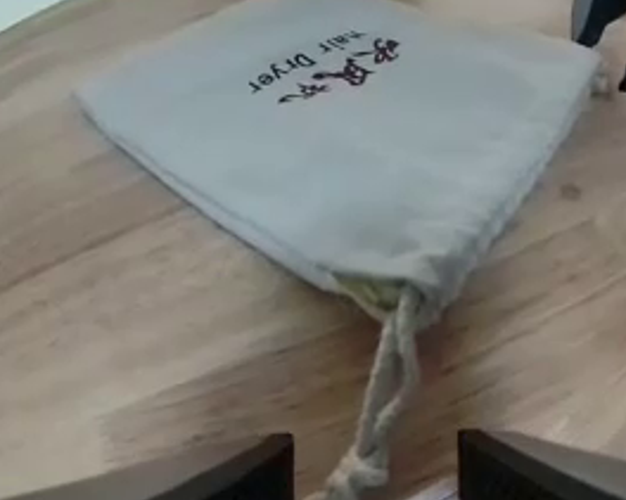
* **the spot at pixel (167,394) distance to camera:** 12 centimetres
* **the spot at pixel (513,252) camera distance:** 14 centimetres
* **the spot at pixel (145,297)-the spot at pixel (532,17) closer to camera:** the spot at pixel (145,297)
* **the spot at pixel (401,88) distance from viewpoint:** 19 centimetres
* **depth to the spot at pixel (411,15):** 26 centimetres
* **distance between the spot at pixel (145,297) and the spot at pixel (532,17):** 42 centimetres
